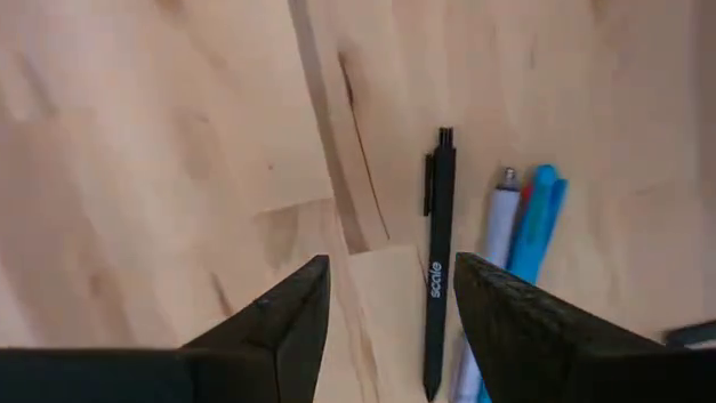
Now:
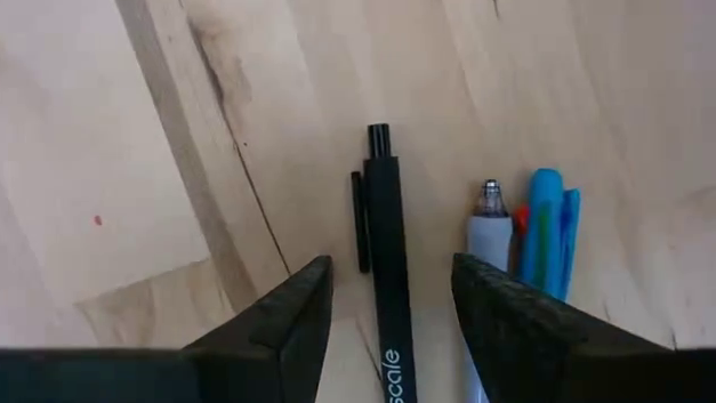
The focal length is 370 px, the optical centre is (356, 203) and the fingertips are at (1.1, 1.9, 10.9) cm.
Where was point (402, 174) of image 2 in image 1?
[457, 159]
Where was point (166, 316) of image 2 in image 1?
[304, 229]
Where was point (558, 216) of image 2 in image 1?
[550, 195]
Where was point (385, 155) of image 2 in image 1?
[448, 147]
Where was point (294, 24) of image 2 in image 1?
[400, 60]
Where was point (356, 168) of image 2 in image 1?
[429, 152]
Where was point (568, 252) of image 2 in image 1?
[552, 217]
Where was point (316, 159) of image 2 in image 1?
[404, 139]
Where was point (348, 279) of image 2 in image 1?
[415, 217]
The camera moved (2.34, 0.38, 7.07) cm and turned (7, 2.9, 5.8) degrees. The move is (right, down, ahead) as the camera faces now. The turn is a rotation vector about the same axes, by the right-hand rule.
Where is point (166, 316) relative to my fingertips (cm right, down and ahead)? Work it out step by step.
Same point in image 1: (304, 229)
Lens distortion: small
With the camera's turn undone = (304, 229) rotated by (-7, -2.9, -5.8) degrees = (289, 282)
Shift in x = 289 - 166 = 123 px
Pixels from centre = 289 - 356 = -67 px
Depth = (focal length · move right - pixels from centre · move ahead) / shift = (370 · 2.34 - (-67) · 7.07) / 123 = (865.8 - (-473.69)) / 123 = 1339.49 / 123 = 10.9 cm
Right of the camera = (x - centre x) · depth / focal length = (166 - 356) · 10.9 / 370 = -5.6 cm
Down from the camera = (y - centre y) · depth / focal length = (316 - 203) · 10.9 / 370 = 3.3 cm
From the fingertips = (right, down, depth) - fingertips = (-5.6, 3.3, 10.9) - (1.1, 1.9, 10.9) = (-6.7, 1.4, 0.0) cm
Between the fingers? no
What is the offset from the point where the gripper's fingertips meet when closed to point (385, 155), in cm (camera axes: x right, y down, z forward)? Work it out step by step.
Same point in image 1: (448, 147)
Lens distortion: small
With the camera's turn undone = (448, 147) rotated by (-7, -2.9, -5.8) degrees = (424, 185)
Shift in x = 424 - 385 = 39 px
Pixels from centre = 424 - 356 = 68 px
Depth = (focal length · move right - pixels from centre · move ahead) / shift = (370 · 2.34 - 68 · 7.07) / 39 = (865.8 - 480.76) / 39 = 385.04 / 39 = 9.9 cm
Right of the camera = (x - centre x) · depth / focal length = (385 - 356) · 9.9 / 370 = 0.8 cm
Down from the camera = (y - centre y) · depth / focal length = (155 - 203) · 9.9 / 370 = -1.3 cm
From the fingertips = (right, down, depth) - fingertips = (0.8, -1.3, 9.9) - (1.1, 1.9, 10.9) = (-0.3, -3.2, -1.0) cm
Between the fingers? no
